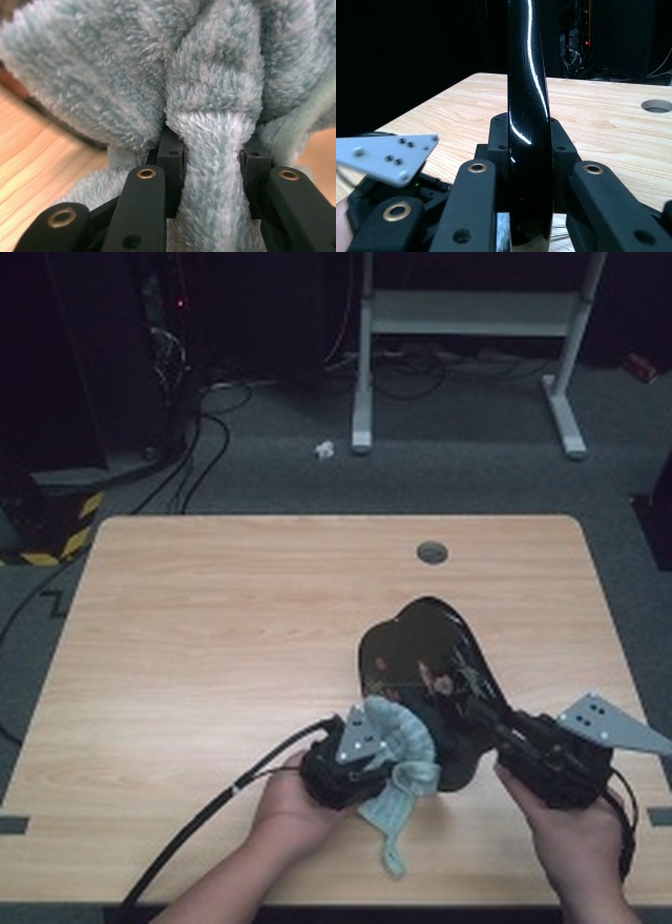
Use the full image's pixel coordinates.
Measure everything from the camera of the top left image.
The pale blue fleecy cloth at <211, 105> has a depth from the camera of 7.8 cm.
The point at <11, 44> is at a depth of 7.0 cm.
The Euclidean distance from the pale blue fleecy cloth at <211, 105> to the point at <258, 18> measures 3.1 cm.
